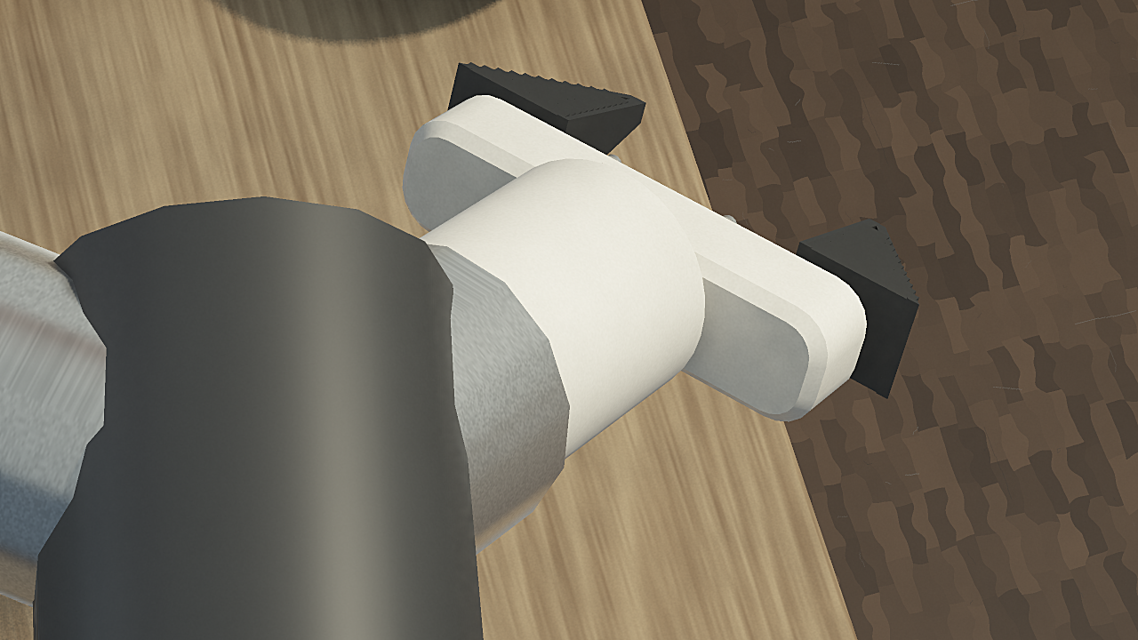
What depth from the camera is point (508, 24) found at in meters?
1.20

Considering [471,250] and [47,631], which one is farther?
[471,250]

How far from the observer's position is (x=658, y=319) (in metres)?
0.80

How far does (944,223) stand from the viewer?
184.8 cm

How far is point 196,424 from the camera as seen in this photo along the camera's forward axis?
26.81 inches

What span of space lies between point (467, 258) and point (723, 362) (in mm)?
84

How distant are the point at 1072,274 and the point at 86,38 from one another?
2.533 ft

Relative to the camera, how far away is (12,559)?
2.299 feet

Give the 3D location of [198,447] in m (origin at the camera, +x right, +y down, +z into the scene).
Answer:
(-0.073, 0.025, 0.679)

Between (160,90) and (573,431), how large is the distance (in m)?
0.45

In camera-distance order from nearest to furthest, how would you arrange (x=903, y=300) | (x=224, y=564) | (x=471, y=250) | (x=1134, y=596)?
(x=224, y=564), (x=471, y=250), (x=903, y=300), (x=1134, y=596)

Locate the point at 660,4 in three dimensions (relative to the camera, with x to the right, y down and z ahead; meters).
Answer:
(0.051, -0.177, 1.919)

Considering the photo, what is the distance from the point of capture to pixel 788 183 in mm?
1863

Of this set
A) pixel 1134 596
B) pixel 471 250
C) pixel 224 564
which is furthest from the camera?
pixel 1134 596

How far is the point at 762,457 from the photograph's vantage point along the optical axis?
3.665 ft

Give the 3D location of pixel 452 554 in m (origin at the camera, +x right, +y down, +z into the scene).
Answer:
(-0.023, 0.047, 0.695)

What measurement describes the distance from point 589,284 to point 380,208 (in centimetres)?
39.5

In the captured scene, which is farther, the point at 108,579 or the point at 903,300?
the point at 903,300

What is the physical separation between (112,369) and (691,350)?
17.3cm

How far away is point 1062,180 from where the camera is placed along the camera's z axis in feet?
6.10

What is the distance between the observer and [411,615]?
67.6cm

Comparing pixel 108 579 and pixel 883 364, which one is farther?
pixel 883 364

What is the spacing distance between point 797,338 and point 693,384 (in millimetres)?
325
